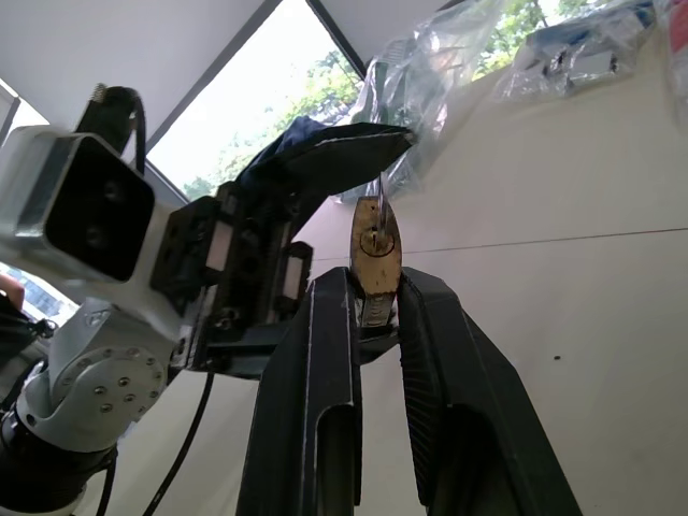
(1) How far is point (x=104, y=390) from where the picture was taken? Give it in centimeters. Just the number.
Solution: 20.0
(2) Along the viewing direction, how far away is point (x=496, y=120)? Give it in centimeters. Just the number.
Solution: 46.7
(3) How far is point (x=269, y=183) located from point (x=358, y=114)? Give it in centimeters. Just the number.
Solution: 46.3
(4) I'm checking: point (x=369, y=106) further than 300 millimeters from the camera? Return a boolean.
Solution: True
